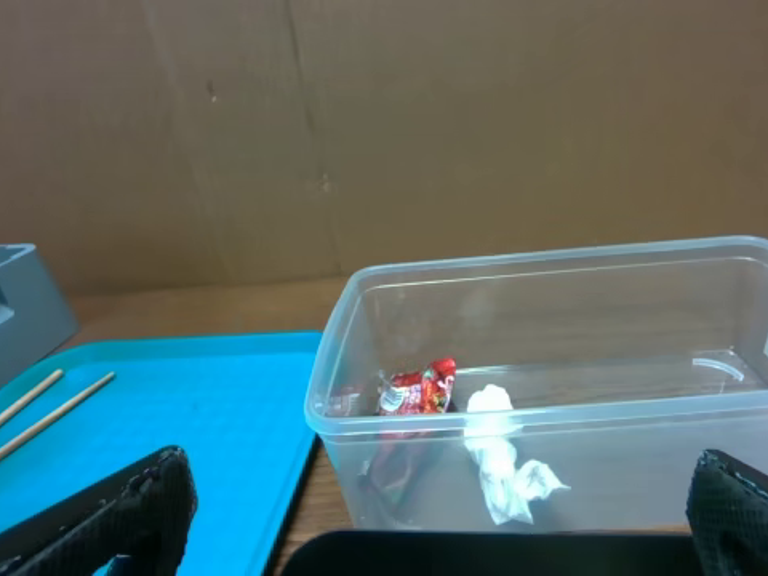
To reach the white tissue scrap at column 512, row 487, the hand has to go right.
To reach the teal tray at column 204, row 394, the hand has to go left.
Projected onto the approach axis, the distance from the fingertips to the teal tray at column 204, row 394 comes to two hundred ninety-three millimetres.
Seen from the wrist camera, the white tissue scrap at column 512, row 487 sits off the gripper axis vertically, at one hundred forty-four millimetres down.
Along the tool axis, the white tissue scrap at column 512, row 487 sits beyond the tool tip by one hundred thirty-eight millimetres.
